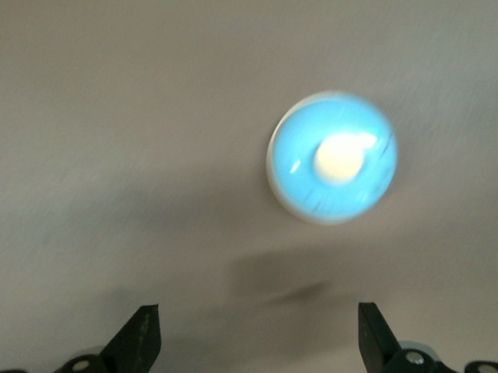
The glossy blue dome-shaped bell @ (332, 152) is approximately 0.06 m in width.
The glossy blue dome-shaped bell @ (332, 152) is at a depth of 0.14 m.
